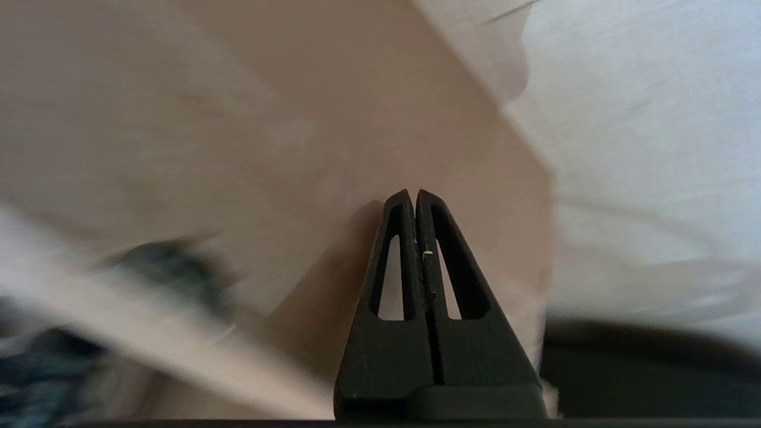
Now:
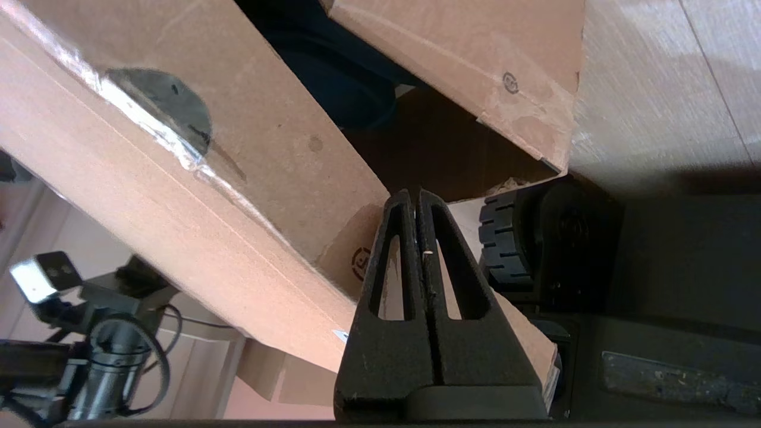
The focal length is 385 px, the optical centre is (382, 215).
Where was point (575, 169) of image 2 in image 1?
hidden
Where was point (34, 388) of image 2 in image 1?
out of view
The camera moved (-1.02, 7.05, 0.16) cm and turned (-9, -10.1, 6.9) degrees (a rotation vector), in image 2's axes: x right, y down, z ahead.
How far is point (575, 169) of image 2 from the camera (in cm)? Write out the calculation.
In image 1: hidden, so can't triangulate
Depth by eye ≈ 43.9 cm
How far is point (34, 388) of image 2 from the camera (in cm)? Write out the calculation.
In image 1: out of view, so can't triangulate
Depth by eye ≈ 33.2 cm
